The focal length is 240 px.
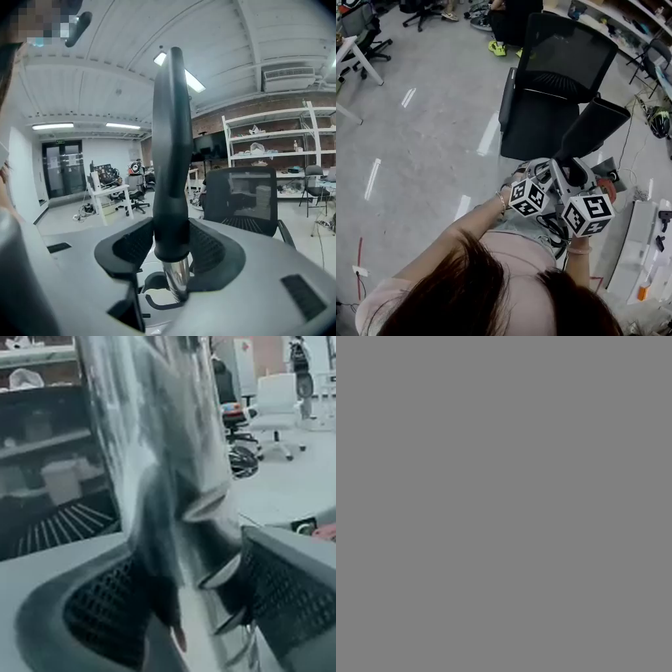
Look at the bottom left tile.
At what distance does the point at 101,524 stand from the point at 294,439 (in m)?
3.207

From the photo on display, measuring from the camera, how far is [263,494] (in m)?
1.981

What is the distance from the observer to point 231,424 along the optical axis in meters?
2.989

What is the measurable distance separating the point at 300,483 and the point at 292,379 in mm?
1329

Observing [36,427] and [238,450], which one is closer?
[36,427]

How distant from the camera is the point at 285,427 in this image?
2.306 metres

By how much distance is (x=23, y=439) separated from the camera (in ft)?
2.068

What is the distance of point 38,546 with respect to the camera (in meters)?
0.647

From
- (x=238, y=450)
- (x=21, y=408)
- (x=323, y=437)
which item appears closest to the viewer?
(x=21, y=408)

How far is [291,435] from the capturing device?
3.275 m

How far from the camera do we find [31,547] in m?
0.635

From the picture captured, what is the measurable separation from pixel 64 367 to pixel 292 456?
2972 millimetres

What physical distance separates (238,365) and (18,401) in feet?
13.616

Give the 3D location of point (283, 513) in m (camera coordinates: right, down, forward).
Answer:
(0.796, 0.103, 1.678)

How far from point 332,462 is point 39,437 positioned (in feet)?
8.377

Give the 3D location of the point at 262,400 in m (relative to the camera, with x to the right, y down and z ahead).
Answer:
(1.163, -1.227, 2.698)

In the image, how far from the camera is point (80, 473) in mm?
720

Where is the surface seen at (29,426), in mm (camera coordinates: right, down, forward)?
(-395, -194, 640)

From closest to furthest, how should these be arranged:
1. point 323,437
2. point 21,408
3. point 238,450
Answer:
point 21,408 < point 238,450 < point 323,437

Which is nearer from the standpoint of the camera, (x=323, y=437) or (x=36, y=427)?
(x=36, y=427)

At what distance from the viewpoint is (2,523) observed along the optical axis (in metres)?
0.585

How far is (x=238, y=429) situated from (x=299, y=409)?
3.254 ft
